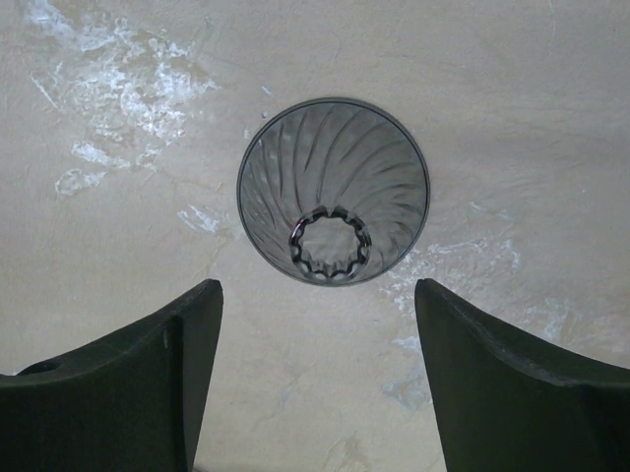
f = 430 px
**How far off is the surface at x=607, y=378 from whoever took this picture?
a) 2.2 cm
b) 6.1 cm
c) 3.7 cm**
b

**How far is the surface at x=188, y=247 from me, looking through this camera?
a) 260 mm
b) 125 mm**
a

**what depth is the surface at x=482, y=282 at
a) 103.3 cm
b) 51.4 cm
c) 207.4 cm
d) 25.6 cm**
d

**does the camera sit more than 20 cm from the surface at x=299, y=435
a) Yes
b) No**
a

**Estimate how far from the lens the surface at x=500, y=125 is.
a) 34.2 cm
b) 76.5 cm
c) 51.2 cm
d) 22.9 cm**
d

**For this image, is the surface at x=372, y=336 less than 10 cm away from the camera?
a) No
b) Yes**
a

